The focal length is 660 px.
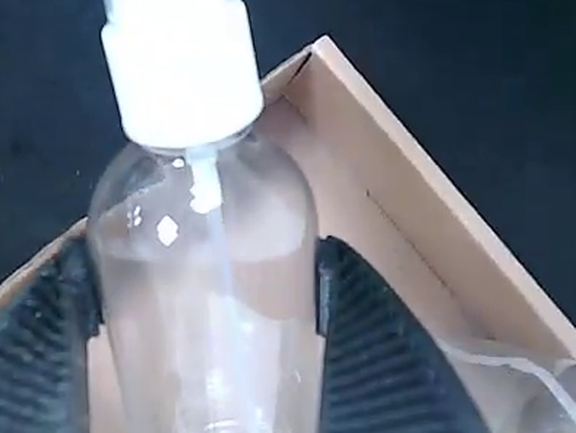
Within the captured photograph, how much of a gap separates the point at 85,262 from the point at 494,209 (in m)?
0.182

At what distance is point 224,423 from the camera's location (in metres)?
0.127

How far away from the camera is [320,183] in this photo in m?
0.254

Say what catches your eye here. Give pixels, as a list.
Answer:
- clear bottle [192,252]

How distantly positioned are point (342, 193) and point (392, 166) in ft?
0.128

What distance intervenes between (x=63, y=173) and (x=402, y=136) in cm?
12.1

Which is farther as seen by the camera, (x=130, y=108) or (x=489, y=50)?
(x=489, y=50)

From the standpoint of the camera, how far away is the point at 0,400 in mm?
87

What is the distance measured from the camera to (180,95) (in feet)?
0.326

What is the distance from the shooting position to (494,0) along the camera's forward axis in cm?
26.5

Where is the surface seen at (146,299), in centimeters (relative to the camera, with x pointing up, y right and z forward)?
(-1.4, -2.5, 11.6)

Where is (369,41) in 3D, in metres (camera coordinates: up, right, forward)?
(0.068, 0.032, 0.256)

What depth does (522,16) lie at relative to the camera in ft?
0.874

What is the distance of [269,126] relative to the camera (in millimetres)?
251

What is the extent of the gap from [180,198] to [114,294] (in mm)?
23

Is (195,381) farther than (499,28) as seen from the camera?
No

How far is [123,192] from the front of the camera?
0.370ft

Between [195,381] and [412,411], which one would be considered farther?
[195,381]
